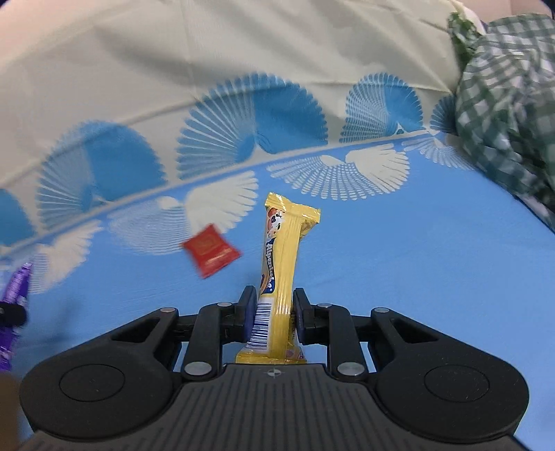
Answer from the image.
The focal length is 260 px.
To touch the red packet located at (208,249), would the camera have to travel farther than the yellow snack bar located at (272,343) is from it? Yes
If the two were slid sideways, each keeping its distance from the camera, until they overlapped in the picture, which of the yellow snack bar located at (272,343) or the red packet located at (208,249) would be partly hidden? The red packet
In a top-to-bottom list of what's in the photo, would the red packet located at (208,249) be placed ahead of the yellow snack bar located at (272,343)? Yes
After applying np.flipud to the image, which would appear higher, the yellow snack bar located at (272,343) or the red packet located at (208,249)? The yellow snack bar
